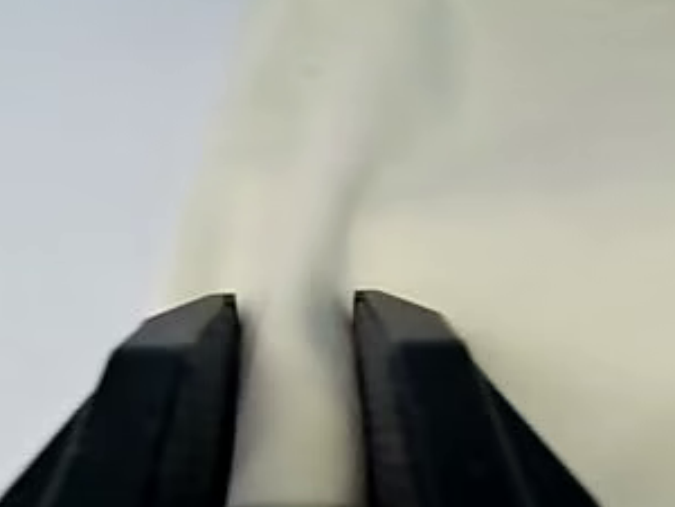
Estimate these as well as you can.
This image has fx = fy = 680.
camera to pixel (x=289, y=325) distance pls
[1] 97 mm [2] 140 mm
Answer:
[1]
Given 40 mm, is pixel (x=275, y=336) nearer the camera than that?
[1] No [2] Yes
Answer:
[1]
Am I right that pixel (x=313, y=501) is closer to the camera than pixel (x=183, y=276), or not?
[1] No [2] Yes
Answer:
[2]
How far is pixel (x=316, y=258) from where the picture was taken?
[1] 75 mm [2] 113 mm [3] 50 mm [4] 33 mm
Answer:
[2]
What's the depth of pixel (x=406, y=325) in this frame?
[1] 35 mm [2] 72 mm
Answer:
[2]
